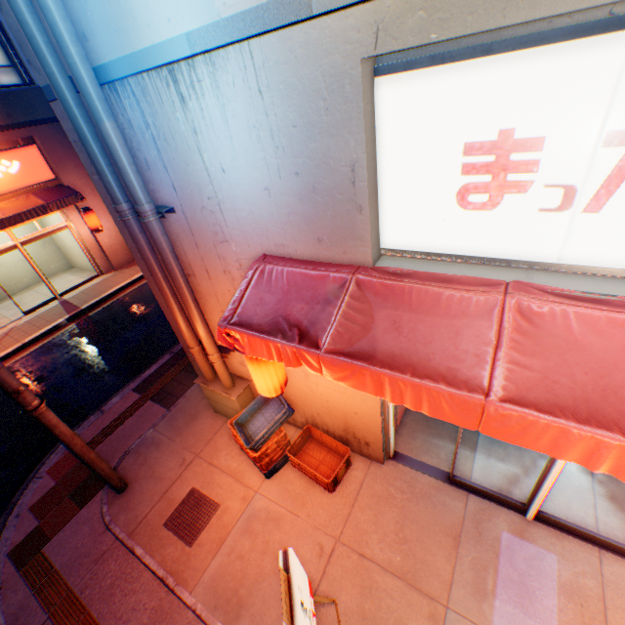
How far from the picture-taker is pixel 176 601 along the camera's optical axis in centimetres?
425

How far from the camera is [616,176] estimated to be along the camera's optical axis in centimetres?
201

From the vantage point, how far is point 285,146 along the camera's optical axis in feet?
9.17

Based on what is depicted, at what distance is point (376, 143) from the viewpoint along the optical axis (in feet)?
8.57

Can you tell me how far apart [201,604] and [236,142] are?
5711 millimetres

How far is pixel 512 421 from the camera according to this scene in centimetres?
205

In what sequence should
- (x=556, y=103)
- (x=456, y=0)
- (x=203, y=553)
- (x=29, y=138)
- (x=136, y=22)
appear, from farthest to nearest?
(x=29, y=138)
(x=203, y=553)
(x=136, y=22)
(x=556, y=103)
(x=456, y=0)

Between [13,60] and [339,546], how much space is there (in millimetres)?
16885

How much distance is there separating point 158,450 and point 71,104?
5.74 meters

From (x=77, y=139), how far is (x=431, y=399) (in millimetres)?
5454

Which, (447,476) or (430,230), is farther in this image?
(447,476)

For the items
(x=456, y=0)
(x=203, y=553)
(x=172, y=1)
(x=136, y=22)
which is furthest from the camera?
(x=203, y=553)

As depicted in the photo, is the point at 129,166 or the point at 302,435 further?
the point at 302,435

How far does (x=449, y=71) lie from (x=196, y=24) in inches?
81.1

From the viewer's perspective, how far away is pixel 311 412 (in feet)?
18.0

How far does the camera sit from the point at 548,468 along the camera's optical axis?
372 centimetres

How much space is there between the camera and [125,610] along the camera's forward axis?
425cm

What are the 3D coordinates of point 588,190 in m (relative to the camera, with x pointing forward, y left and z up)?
(2.12, -1.87, 0.82)

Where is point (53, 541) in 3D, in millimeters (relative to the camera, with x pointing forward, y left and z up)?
(5125, 4252, -3756)

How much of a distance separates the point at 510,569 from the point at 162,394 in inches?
280

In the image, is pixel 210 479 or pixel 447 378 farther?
pixel 210 479

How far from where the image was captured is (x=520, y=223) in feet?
7.95

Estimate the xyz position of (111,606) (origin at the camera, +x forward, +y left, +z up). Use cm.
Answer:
(431, 277, -406)
